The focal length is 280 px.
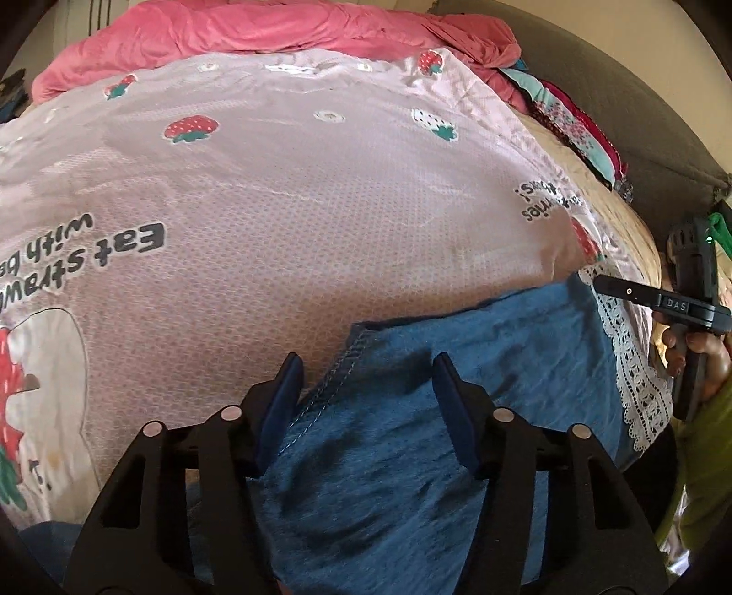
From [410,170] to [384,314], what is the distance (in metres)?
0.16

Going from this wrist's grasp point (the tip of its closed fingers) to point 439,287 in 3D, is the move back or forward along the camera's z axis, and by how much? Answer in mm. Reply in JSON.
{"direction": "forward", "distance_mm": 50}

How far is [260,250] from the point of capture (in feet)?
0.51

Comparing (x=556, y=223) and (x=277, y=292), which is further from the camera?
(x=556, y=223)

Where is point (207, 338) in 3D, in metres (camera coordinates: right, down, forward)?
(-0.077, 0.023, 0.120)

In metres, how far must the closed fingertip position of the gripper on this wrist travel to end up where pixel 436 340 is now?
0.04

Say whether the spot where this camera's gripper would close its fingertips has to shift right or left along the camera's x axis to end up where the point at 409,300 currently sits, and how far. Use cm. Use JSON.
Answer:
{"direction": "right", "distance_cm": 2.7}

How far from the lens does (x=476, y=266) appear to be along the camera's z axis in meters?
0.20

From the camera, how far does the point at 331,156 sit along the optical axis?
8.83 inches

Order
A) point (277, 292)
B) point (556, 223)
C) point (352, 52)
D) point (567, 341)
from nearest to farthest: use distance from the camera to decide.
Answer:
1. point (277, 292)
2. point (567, 341)
3. point (556, 223)
4. point (352, 52)

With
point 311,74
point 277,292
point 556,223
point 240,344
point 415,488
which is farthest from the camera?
point 311,74

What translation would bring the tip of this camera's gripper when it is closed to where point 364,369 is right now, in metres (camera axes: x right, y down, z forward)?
(0.000, -0.004, -0.020)

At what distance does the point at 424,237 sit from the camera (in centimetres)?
20.2

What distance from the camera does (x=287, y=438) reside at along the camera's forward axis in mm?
96

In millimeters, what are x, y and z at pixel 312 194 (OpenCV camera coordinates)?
(-38, -70, 192)

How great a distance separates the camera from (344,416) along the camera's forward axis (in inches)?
4.18

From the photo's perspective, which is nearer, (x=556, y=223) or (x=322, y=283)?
(x=322, y=283)

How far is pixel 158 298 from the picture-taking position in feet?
0.39

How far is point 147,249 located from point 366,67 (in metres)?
0.49

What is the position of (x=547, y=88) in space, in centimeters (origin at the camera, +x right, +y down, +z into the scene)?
(73.7, -82.7, 73.5)

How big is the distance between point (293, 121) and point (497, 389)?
0.29m

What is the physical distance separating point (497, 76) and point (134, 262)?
120.2 centimetres

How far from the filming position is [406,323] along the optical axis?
0.13 m

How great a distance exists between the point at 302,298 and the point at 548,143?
851 millimetres

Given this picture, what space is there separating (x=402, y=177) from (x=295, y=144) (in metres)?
0.10

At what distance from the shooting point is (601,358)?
165 millimetres

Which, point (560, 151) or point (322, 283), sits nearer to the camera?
point (322, 283)
